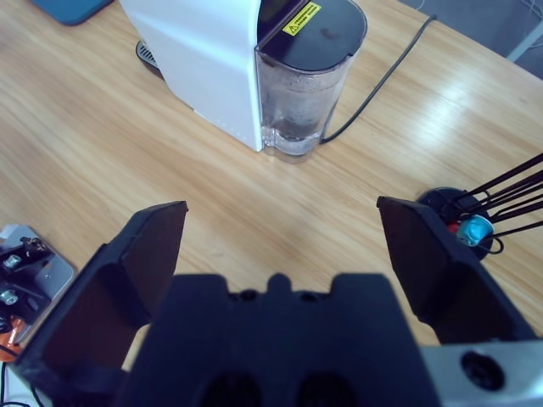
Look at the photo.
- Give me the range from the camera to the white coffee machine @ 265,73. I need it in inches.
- Approximately 9.0 inches
